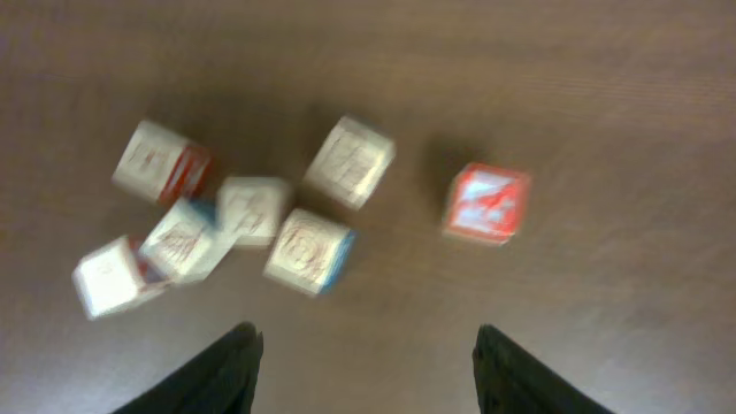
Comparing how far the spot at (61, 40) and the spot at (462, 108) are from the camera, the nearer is the spot at (462, 108).
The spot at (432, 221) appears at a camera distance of 20.8 cm.
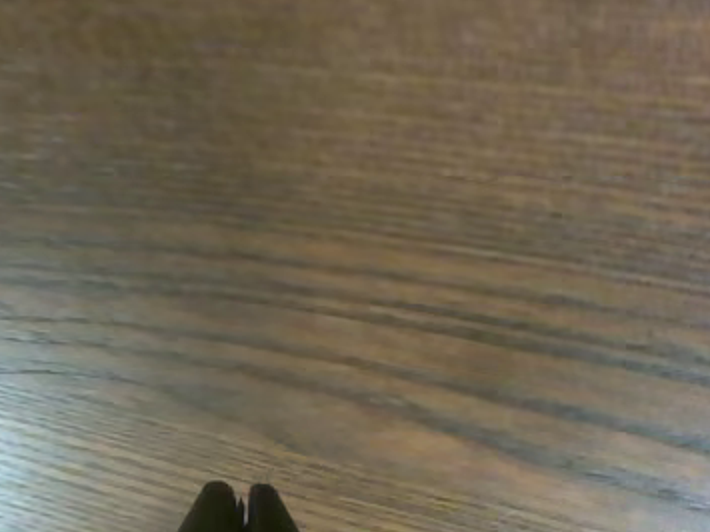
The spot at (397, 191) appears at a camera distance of 12.4 cm.
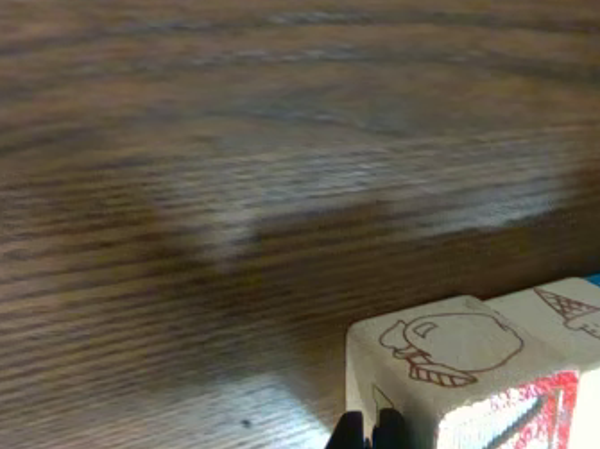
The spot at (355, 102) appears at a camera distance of 9.7 cm.
